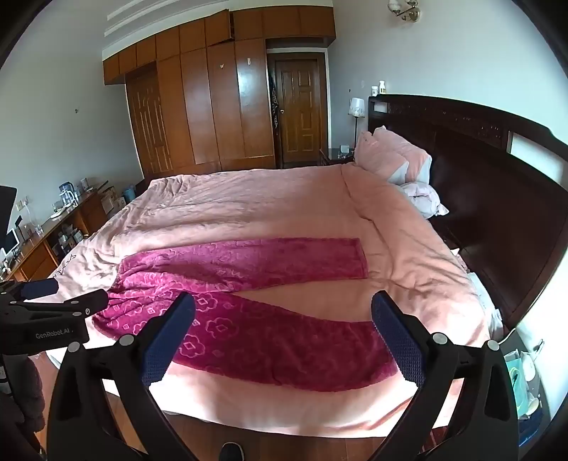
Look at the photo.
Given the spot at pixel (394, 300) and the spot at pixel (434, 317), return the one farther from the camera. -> The spot at pixel (394, 300)
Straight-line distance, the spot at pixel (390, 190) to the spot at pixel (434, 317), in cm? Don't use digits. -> Sixty centimetres
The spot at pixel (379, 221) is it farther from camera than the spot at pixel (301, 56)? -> Nope
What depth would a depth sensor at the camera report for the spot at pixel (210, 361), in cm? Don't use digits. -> Forty-six centimetres
